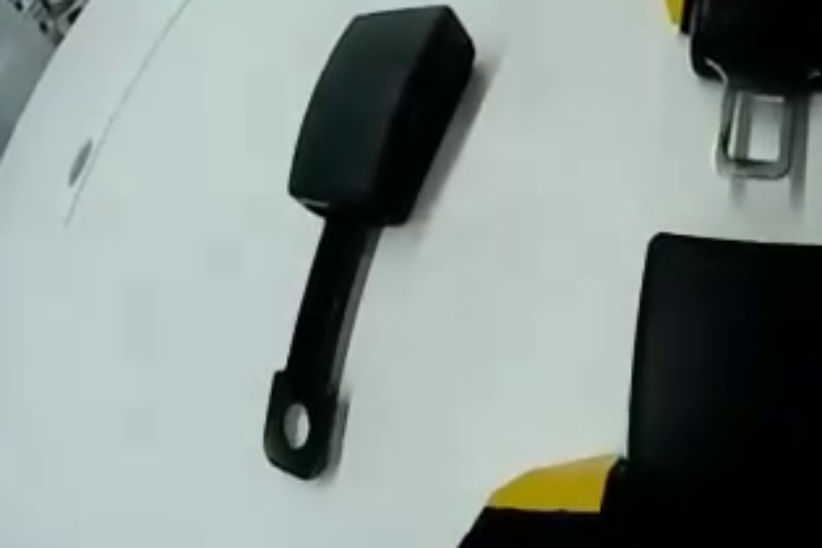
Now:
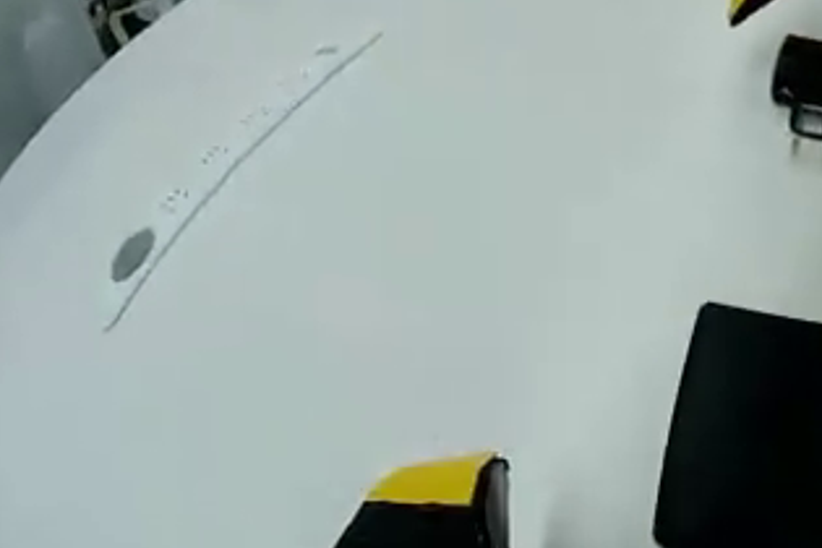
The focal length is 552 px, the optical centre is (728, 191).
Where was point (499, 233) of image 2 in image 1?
[293, 19]
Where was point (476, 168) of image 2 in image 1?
out of view
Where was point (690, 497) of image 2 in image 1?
[313, 139]
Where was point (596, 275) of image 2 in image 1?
[343, 24]
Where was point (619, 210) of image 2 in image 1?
out of view
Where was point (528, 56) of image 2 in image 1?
out of view
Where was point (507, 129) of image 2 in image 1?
out of view
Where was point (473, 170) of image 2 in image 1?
out of view
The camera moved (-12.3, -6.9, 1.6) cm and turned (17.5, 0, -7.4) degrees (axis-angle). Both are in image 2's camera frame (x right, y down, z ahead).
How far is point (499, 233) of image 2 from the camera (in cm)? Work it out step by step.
Same point in image 1: (293, 19)
Lens distortion: too large to triangulate
Depth by eye: about 21.8 cm
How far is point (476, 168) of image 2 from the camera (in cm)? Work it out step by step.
Same point in image 1: out of view, so can't triangulate
Depth by eye: about 24.6 cm
